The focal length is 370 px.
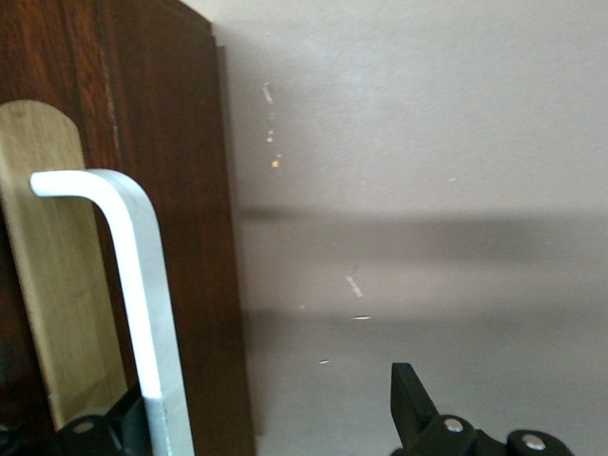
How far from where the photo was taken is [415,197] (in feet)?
0.773

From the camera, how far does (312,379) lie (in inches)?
11.19

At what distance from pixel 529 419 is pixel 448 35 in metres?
0.255

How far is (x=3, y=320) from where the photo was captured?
0.116 metres

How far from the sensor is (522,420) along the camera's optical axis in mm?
251

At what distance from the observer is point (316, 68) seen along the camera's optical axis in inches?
9.15

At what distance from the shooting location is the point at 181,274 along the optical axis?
197mm

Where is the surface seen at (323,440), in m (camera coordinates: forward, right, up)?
(0.294, 0.013, -0.167)

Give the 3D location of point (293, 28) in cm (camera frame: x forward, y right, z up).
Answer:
(23.0, -0.9, 12.8)

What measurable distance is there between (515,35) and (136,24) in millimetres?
196

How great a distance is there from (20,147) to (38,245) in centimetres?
3.1

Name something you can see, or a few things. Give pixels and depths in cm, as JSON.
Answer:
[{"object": "white bar handle", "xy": [142, 285], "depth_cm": 11.4}, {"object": "pale wood plate", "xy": [47, 285], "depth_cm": 12.0}]

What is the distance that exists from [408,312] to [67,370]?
0.199 metres

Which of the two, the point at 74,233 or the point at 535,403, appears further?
the point at 535,403

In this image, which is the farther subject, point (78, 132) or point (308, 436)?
point (308, 436)

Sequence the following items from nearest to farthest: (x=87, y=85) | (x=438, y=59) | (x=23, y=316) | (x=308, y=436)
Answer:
1. (x=23, y=316)
2. (x=87, y=85)
3. (x=438, y=59)
4. (x=308, y=436)

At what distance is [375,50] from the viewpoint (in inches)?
8.72

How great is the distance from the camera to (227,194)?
0.836 feet
